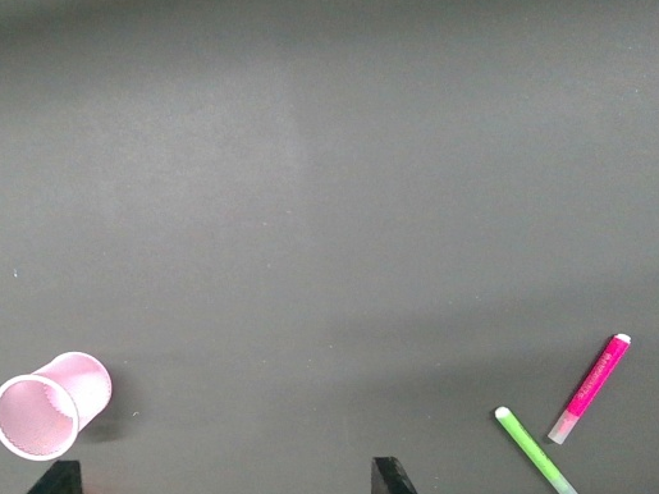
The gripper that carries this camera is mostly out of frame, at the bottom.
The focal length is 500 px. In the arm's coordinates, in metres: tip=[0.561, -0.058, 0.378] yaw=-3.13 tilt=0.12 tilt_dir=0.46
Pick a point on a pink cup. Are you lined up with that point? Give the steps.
Pink cup: at (41, 410)
Where the gripper would land: (289, 311)
Offset right in the picture ≈ -0.262 m
Offset up in the picture ≈ -0.098 m
Picture right, in the arm's axes = (cos(yaw), sin(yaw)) = (cos(-3.13), sin(-3.13)) = (-1.000, -0.012)
Picture up, in the arm's axes = (-sin(yaw), cos(yaw)) = (0.012, -1.000)
Move = offset right × picture right + offset up × picture up = -0.262 × (-1.000, -0.012) + (-0.098) × (0.012, -1.000) = (0.261, 0.101) m
New position = tip + move = (0.561, -0.058) + (0.261, 0.101) = (0.822, 0.043) m
Distance to move = √(0.261² + 0.101²) = 0.280 m
Lined up (within 0.02 m)? 0.280 ≥ 0.02, so no
